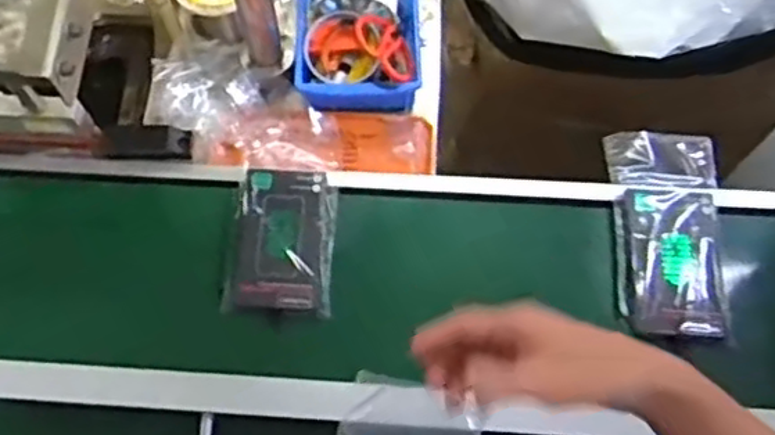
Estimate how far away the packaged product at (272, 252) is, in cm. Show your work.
Endpoints: (278, 171), (278, 312)
Real size ≈ 13.4 cm
Apparent size = 312 - 171 = 141 px
Focal length ≈ 820 px
Distance = focal length × real size / apparent size = 820 × 13.4 / 141 = 77.9 cm
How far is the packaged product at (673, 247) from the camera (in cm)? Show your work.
Endpoints: (657, 132), (675, 337)
Real size ≈ 19.0 cm
Apparent size = √((675 - 657)² + (337 - 132)²) = 206 px
Distance = focal length × real size / apparent size = 820 × 19.0 / 206 = 75.6 cm
